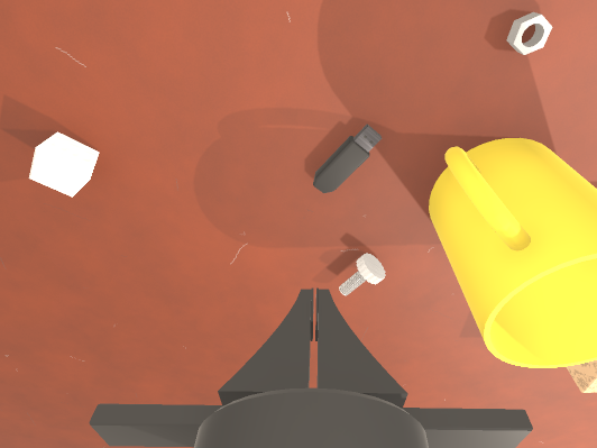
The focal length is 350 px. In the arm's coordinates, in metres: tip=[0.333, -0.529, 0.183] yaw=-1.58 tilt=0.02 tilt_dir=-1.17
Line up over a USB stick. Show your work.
USB stick: pixel (346, 160)
Spot straight below the gripper: (314, 172)
Gap right in the picture ≈ 0.019 m
Gap up in the picture ≈ 0.014 m
Picture right, in the arm's axes = (cos(yaw), sin(yaw)) = (cos(-1.58), sin(-1.58)) = (-0.009, -1.000)
Picture up, in the arm's axes = (-sin(yaw), cos(yaw)) = (1.000, -0.009)
Move = gap right * picture right + gap up * picture up = 0.019 * (-0.009, -1.000) + 0.014 * (1.000, -0.009) = (0.014, -0.019) m
New position = tip + move = (0.333, -0.529) + (0.014, -0.019) = (0.347, -0.548) m
Distance to move = sqrt(0.014^2 + (-0.019)^2) = 0.024 m
Lined up to begin with (within 0.02 m)? 0.024 >= 0.02, so no
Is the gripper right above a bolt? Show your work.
Bolt: pixel (367, 271)
Spot straight below the gripper: (314, 172)
Gap right in the picture ≈ 0.041 m
Gap up in the picture ≈ -0.073 m
Picture right, in the arm's axes = (cos(yaw), sin(yaw)) = (cos(-1.58), sin(-1.58)) = (-0.009, -1.000)
Picture up, in the arm's axes = (-sin(yaw), cos(yaw)) = (1.000, -0.009)
Move = gap right * picture right + gap up * picture up = 0.041 * (-0.009, -1.000) + (-0.073) * (1.000, -0.009) = (-0.073, -0.040) m
New position = tip + move = (0.333, -0.529) + (-0.073, -0.040) = (0.260, -0.569) m
Distance to move = sqrt((-0.073)^2 + (-0.040)^2) = 0.083 m
Lined up (within 0.02 m)? 0.083 >= 0.02, so no
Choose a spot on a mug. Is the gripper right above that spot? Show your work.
Mug: pixel (554, 239)
Spot straight below the gripper: (314, 172)
Gap right in the picture ≈ 0.103 m
Gap up in the picture ≈ 0.020 m, after correcting for the viewing angle (in raw pixels, the point is below the landing spot)
Picture right, in the arm's axes = (cos(yaw), sin(yaw)) = (cos(-1.58), sin(-1.58)) = (-0.009, -1.000)
Picture up, in the arm's axes = (-sin(yaw), cos(yaw)) = (1.000, -0.009)
Move = gap right * picture right + gap up * picture up = 0.103 * (-0.009, -1.000) + 0.020 * (1.000, -0.009) = (0.019, -0.103) m
New position = tip + move = (0.333, -0.529) + (0.019, -0.103) = (0.352, -0.632) m
Distance to move = sqrt(0.019^2 + (-0.103)^2) = 0.105 m
Lined up (within 0.02 m)? 0.105 >= 0.02, so no
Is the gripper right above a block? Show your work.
Block: pixel (63, 164)
Spot straight below the gripper: (314, 172)
Gap right in the picture ≈ -0.143 m
Gap up in the picture ≈ 0.017 m
Picture right, in the arm's axes = (cos(yaw), sin(yaw)) = (cos(-1.58), sin(-1.58)) = (-0.009, -1.000)
Picture up, in the arm's axes = (-sin(yaw), cos(yaw)) = (1.000, -0.009)
Move = gap right * picture right + gap up * picture up = -0.143 * (-0.009, -1.000) + 0.017 * (1.000, -0.009) = (0.018, 0.143) m
New position = tip + move = (0.333, -0.529) + (0.018, 0.143) = (0.351, -0.386) m
Distance to move = sqrt(0.018^2 + 0.143^2) = 0.144 m
Lined up (within 0.02 m)? 0.144 >= 0.02, so no
